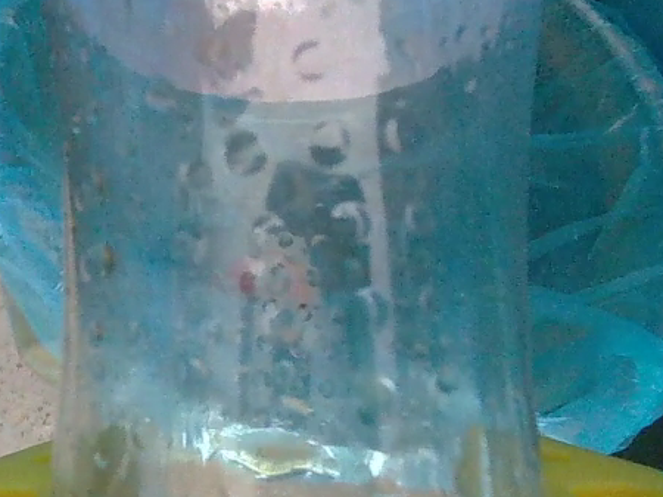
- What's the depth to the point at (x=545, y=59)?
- 278 millimeters.
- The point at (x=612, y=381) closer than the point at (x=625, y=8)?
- Yes.
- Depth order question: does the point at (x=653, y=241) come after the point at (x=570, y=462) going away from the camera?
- Yes.
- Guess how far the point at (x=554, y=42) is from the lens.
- 274 millimeters.
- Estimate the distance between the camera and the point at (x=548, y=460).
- 79 millimeters.
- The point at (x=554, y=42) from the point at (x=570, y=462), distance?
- 243 millimeters.
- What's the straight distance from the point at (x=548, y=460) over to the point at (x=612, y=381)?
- 108 millimeters.
